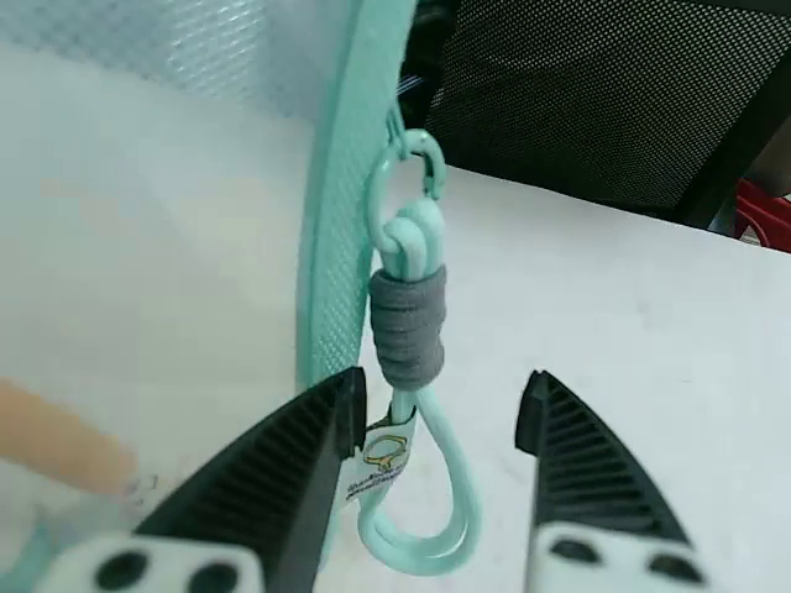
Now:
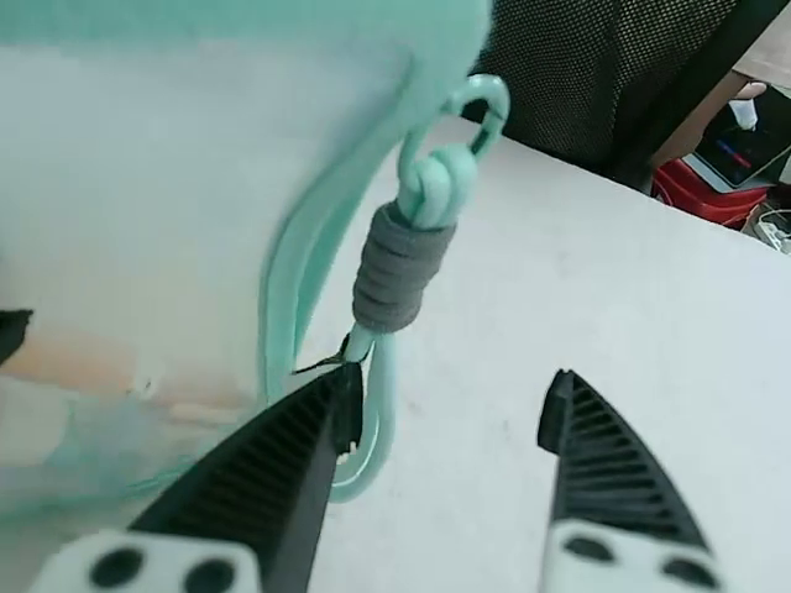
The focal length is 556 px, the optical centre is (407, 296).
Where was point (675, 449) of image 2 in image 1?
[761, 485]
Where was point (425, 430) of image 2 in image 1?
[501, 484]
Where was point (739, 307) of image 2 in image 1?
out of view
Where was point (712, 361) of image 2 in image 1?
out of view
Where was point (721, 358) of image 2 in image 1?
out of view
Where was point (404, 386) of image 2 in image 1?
[476, 442]
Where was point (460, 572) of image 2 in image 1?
out of view
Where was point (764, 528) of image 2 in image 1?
out of view
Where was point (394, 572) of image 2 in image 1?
out of view
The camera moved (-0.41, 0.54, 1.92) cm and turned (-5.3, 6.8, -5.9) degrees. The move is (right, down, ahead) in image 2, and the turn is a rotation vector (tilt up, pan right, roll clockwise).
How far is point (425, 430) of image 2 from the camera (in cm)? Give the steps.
Same point in image 1: (501, 484)
Lens distortion: small
Without the rotation = (501, 484) rotated by (5.3, -6.8, 5.9) degrees = (416, 432)
Parallax in x = 416 - 425 = -9 px, too small to triangulate
Depth by eye ~ 26.2 cm
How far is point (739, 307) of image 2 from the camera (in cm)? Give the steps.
Same point in image 1: out of view, so can't triangulate
Depth by eye ~ 38.5 cm
